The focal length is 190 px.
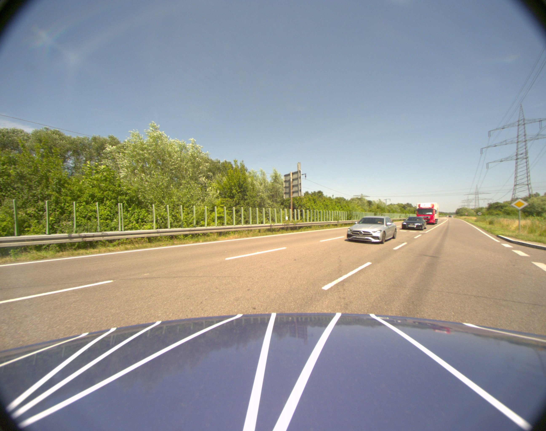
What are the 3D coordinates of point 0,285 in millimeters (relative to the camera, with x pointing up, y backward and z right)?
(-1538, -4339, -6197)

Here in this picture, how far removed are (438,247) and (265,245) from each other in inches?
356

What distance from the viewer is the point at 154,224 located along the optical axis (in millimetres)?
9196

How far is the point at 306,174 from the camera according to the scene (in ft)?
107

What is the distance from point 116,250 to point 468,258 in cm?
1406

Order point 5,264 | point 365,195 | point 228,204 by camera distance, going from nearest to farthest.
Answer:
point 5,264
point 228,204
point 365,195

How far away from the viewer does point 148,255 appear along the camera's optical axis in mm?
7405

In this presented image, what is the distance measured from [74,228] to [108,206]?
66.8 inches

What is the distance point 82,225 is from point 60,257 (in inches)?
96.2

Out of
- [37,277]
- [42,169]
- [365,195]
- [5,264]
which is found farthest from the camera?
[365,195]

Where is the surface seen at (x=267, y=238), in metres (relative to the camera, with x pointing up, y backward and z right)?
(-1.37, -12.68, -0.42)

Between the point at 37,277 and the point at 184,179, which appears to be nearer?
the point at 37,277

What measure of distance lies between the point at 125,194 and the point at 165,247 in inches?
153

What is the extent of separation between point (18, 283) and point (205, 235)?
8586 millimetres

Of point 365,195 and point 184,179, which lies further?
point 365,195

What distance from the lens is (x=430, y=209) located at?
3052cm

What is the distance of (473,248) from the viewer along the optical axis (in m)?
9.86

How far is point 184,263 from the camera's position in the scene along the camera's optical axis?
20.8ft

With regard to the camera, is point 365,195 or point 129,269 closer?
point 129,269

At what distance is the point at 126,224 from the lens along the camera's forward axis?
32.7 ft

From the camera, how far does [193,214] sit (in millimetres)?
10651

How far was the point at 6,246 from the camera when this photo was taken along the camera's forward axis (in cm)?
603

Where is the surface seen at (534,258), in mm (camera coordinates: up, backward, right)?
(-1625, -7560, 10258)
